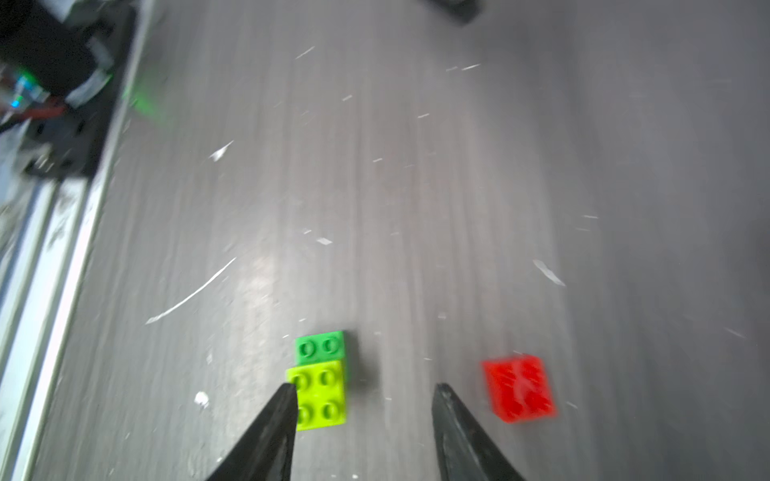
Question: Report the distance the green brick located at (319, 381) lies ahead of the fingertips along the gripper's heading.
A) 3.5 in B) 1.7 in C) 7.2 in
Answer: B

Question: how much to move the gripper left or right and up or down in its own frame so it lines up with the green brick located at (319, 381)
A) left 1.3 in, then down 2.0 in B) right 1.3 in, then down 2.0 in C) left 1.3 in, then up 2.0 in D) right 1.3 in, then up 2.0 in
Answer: A

